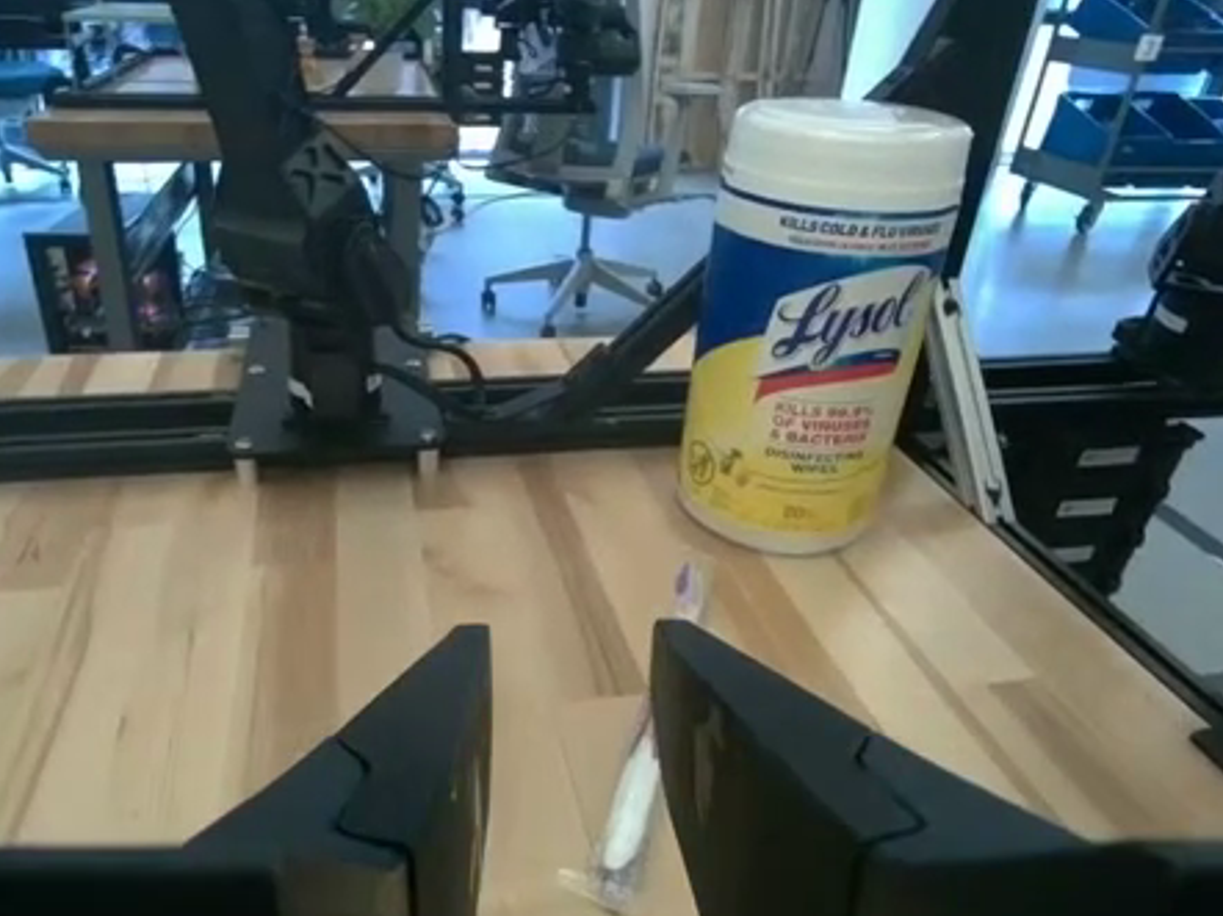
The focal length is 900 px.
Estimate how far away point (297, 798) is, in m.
0.063
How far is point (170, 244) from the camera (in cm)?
235.2
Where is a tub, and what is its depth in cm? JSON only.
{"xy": [831, 322], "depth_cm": 40.6}
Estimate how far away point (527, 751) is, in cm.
35.4
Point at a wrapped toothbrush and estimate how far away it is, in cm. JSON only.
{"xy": [632, 801], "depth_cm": 32.9}
